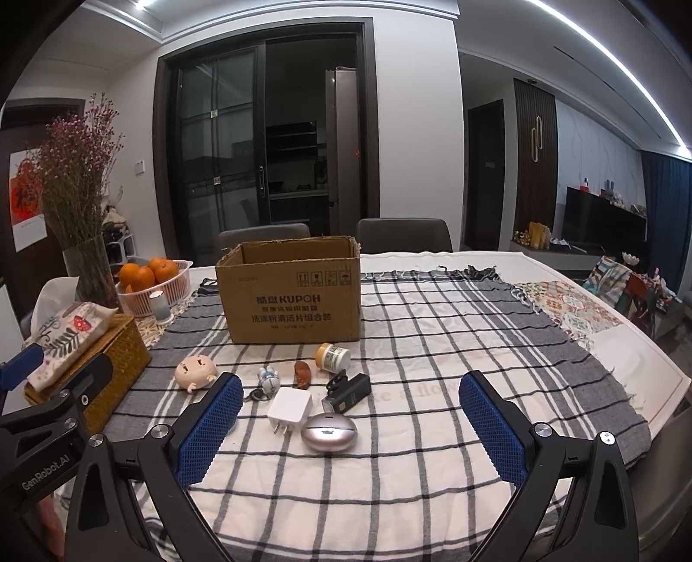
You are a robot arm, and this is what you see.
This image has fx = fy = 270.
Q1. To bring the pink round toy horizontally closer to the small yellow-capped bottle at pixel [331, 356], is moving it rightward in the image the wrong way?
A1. no

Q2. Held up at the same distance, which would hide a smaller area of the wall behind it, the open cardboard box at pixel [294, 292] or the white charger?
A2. the white charger

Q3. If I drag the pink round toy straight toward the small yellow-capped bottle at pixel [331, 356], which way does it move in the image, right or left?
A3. right

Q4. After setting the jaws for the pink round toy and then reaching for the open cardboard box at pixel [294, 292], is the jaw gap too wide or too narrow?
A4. too narrow

